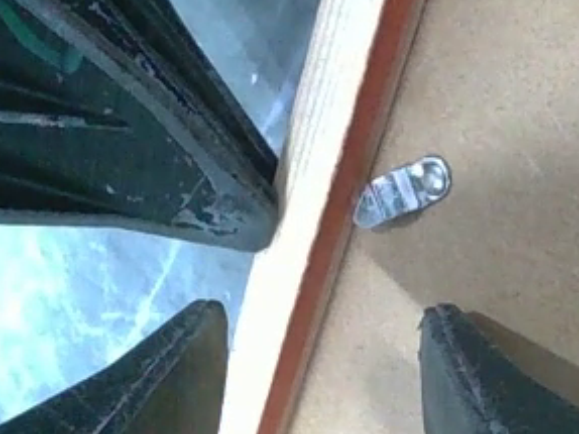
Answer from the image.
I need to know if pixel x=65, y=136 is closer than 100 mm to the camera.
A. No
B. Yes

A. No

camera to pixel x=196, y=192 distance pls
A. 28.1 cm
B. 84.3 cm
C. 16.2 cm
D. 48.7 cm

C. 16.2 cm

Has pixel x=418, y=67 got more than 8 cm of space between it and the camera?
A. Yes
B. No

A. Yes

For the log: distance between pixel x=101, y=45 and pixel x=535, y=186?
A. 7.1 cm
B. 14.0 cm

A. 7.1 cm

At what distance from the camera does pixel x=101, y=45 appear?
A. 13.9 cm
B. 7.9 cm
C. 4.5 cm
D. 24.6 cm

A. 13.9 cm

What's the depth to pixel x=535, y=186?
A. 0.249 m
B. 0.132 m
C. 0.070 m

B. 0.132 m

